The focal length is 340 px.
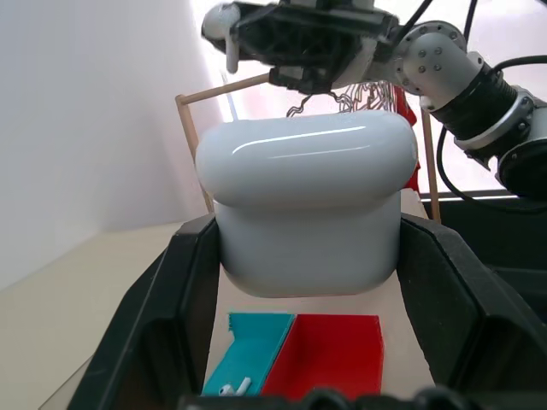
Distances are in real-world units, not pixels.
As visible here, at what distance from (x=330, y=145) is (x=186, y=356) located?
0.052 metres

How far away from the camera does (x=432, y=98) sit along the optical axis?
27.7 cm

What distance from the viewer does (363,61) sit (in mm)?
227

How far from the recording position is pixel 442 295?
0.069 m

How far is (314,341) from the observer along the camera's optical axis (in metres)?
0.288

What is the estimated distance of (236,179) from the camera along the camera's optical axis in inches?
2.98

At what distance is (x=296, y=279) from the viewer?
0.089 m

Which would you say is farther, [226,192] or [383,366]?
[383,366]

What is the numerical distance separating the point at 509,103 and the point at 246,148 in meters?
0.281

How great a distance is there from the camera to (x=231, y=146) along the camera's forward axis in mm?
75

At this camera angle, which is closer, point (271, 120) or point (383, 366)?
point (271, 120)

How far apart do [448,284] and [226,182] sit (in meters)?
0.051

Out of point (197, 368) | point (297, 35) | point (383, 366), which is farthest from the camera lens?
point (383, 366)

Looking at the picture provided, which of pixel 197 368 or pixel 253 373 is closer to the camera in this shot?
pixel 197 368

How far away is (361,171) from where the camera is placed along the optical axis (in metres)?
0.073

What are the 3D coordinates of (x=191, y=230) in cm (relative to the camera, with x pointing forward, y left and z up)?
(8.6, 2.1, -0.6)

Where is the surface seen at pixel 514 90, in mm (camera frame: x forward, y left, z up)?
(270, -195, 94)

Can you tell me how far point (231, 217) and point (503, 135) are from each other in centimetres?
27.9

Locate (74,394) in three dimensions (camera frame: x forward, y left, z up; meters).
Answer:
(0.052, 0.031, -0.030)

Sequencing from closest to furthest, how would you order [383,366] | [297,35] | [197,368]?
[197,368], [297,35], [383,366]

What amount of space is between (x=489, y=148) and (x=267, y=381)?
0.852 feet

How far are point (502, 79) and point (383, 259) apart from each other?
0.862 ft

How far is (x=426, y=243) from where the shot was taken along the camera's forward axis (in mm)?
78
